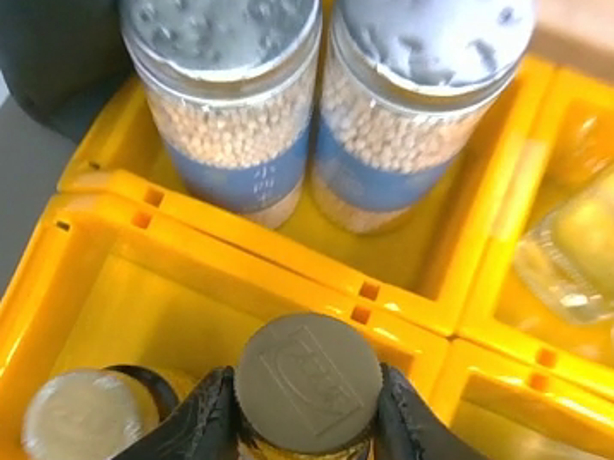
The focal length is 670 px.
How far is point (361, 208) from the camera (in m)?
0.29
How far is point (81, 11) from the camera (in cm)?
18.0
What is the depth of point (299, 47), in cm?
18.7
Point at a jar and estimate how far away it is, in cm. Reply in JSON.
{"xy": [434, 12], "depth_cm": 18.8}
